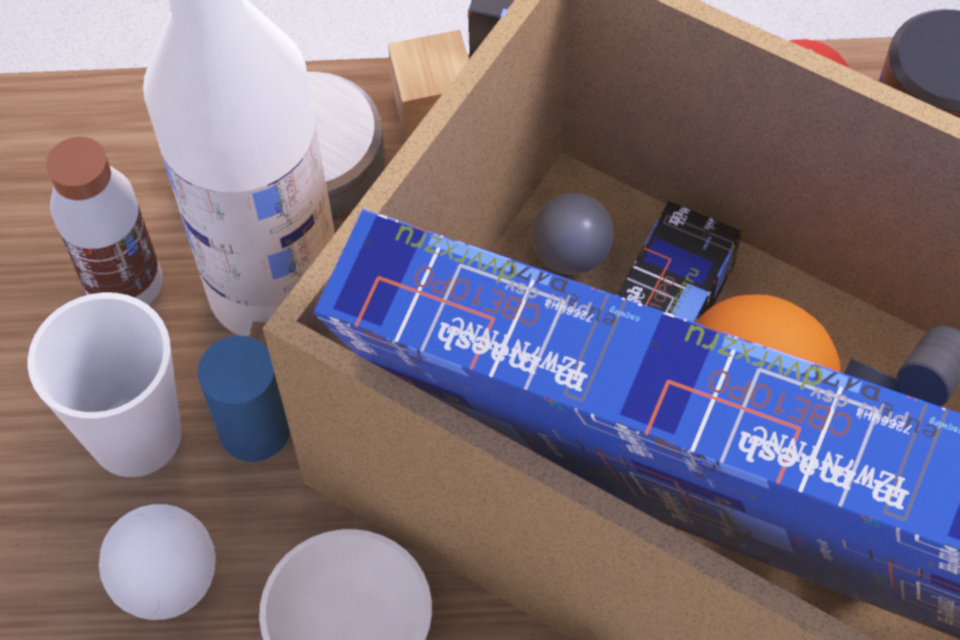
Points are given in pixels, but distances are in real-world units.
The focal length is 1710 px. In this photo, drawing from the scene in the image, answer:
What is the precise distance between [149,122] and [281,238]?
0.202m

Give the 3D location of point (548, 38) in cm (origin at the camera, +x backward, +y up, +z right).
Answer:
(-87.3, 14.4, 3.5)

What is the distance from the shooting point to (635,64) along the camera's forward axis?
88.4cm

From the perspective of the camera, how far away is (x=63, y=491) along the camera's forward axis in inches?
35.30

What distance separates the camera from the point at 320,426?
2.654ft

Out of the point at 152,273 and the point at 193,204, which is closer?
the point at 193,204

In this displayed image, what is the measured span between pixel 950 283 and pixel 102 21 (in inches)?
46.93

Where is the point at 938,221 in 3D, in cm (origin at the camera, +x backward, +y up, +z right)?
(-84.7, 4.9, 22.8)

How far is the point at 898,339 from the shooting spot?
928 mm

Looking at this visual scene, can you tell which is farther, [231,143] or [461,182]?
[461,182]

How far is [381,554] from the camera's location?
858 mm

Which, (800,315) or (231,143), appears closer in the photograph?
(231,143)

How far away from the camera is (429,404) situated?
0.728 metres

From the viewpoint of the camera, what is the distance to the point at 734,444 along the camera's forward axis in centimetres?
62.7

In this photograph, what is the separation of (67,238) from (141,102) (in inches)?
6.32

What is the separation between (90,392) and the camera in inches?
35.22

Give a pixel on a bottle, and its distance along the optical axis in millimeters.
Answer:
(101, 222), 871 millimeters

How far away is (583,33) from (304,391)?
0.819ft
